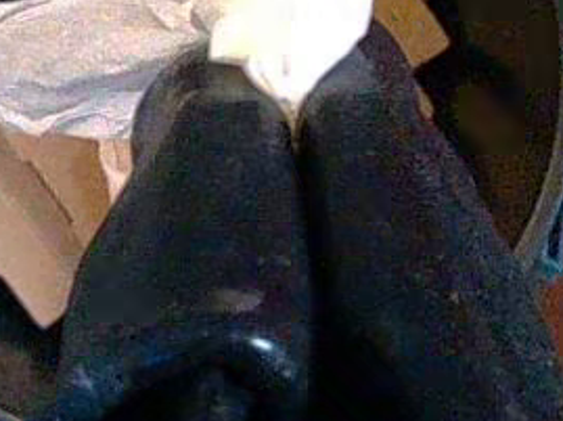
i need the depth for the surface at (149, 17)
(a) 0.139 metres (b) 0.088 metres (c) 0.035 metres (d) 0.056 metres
(b) 0.088 metres

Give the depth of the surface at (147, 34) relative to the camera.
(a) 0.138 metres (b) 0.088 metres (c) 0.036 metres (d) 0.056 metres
(b) 0.088 metres

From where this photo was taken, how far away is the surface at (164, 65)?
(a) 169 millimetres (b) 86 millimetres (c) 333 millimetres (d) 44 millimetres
(b) 86 millimetres

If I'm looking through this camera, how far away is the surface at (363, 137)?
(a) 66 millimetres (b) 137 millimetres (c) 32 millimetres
(a) 66 millimetres

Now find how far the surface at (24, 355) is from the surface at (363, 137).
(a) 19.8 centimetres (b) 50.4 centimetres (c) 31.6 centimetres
(c) 31.6 centimetres

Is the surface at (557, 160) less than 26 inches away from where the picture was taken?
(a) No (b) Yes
(b) Yes

